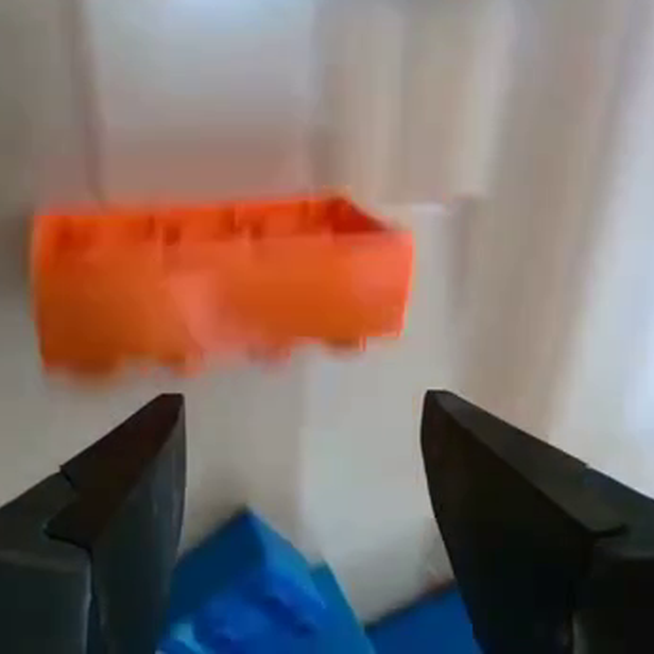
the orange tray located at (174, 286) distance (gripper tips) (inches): 1.3
